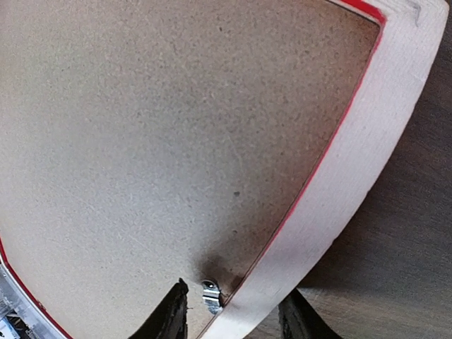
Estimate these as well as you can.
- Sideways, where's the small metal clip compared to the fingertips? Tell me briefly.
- Approximately 1 cm left.
